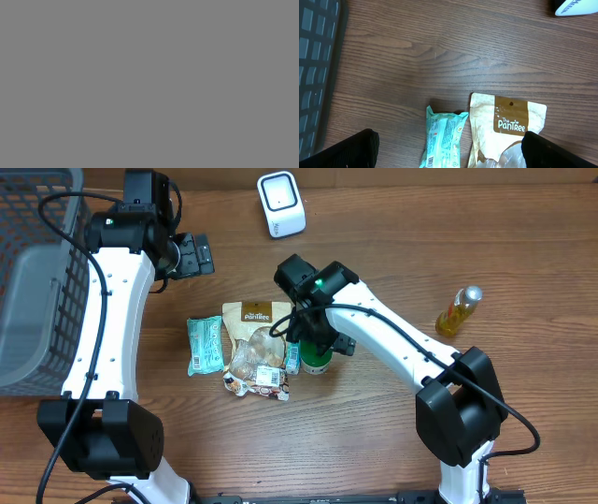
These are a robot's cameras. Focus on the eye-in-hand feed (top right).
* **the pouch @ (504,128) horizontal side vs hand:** Right
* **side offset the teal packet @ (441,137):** 13 millimetres to the left
